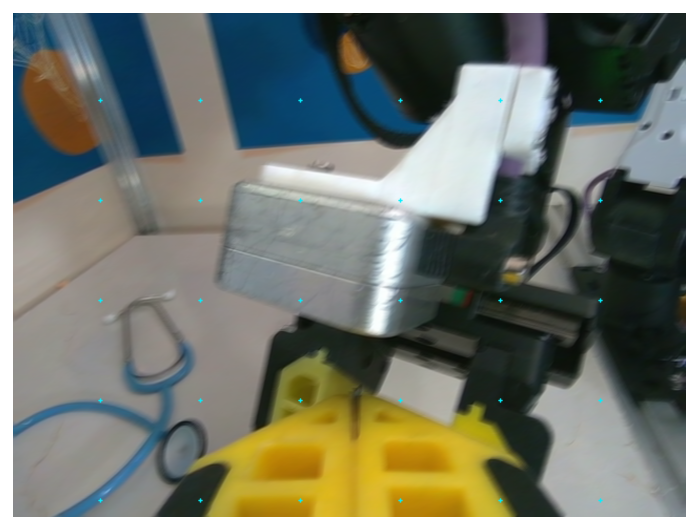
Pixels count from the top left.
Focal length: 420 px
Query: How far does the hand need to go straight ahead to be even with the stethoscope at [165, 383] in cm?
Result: 23.9 cm or so.
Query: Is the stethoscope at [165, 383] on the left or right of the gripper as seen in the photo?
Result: I'd say left.
